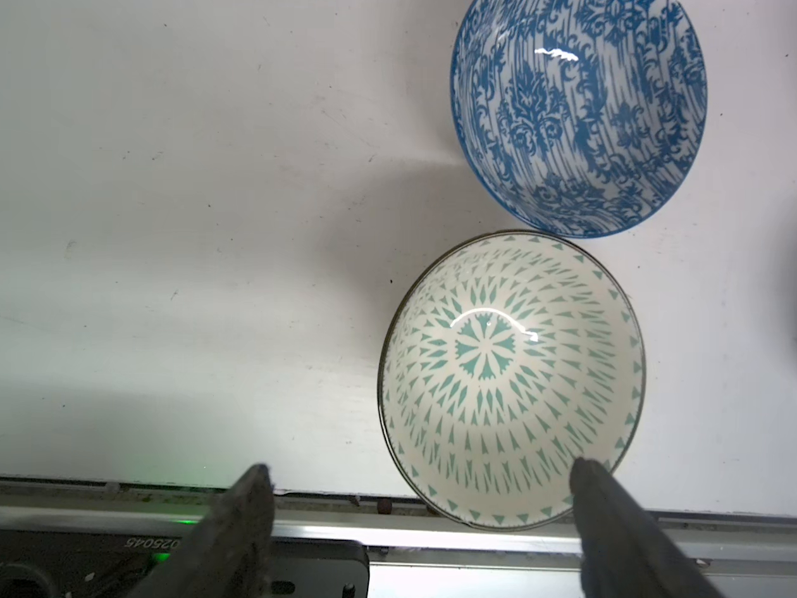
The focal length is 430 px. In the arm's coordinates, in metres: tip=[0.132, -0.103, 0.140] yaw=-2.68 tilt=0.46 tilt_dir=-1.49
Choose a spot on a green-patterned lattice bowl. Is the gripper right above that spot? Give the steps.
Green-patterned lattice bowl: at (513, 378)
Going straight down, the gripper lands at: (394, 366)
Offset right in the picture ≈ 0.069 m
Offset up in the picture ≈ -0.025 m
Picture right, in the arm's axes = (cos(yaw), sin(yaw)) = (cos(-2.68), sin(-2.68)) = (-0.895, -0.445)
Picture up, in the arm's axes = (-sin(yaw), cos(yaw)) = (0.445, -0.895)
Move = offset right * picture right + offset up * picture up = 0.069 * (-0.895, -0.445) + (-0.025) * (0.445, -0.895) = (-0.073, -0.008) m
Goal = tip + move = (0.132, -0.103) + (-0.073, -0.008) = (0.059, -0.111) m
Distance to move = sqrt((-0.073)^2 + (-0.008)^2) = 0.073 m
Lined up (within 0.02 m)? 0.073 >= 0.02, so no
